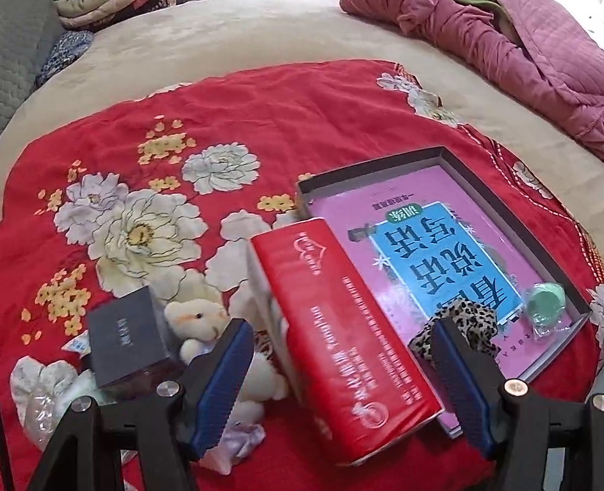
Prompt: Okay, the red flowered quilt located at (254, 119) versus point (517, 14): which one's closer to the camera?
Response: The red flowered quilt located at (254, 119).

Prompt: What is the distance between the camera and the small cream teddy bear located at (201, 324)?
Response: Roughly 0.260 m.

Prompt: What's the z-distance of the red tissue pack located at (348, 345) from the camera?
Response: Roughly 0.199 m.

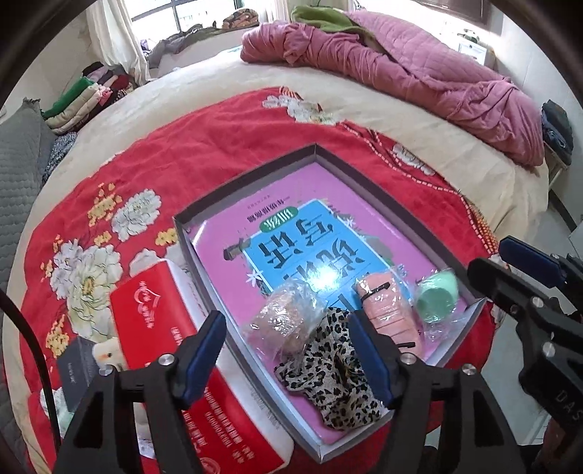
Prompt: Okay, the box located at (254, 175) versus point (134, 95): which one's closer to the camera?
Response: The box located at (254, 175).

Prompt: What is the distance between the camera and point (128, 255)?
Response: Roughly 0.269 m.

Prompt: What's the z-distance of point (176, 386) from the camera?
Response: Roughly 0.059 m.

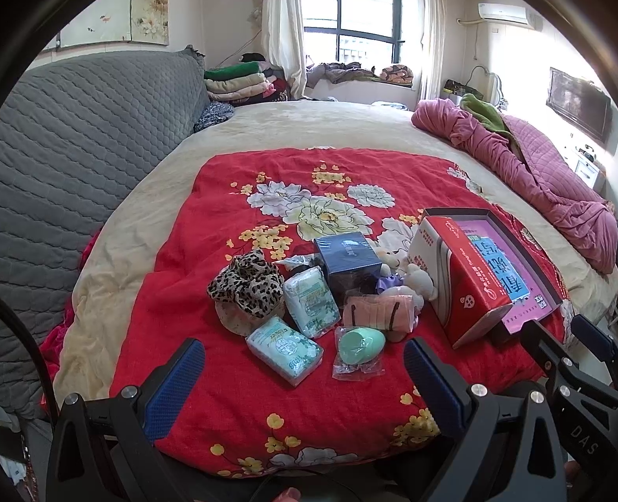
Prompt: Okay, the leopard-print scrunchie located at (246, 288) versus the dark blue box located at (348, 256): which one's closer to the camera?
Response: The leopard-print scrunchie.

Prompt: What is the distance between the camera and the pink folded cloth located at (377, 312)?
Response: Roughly 0.276 m.

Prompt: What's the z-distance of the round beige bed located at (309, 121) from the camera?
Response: Roughly 1.108 m.

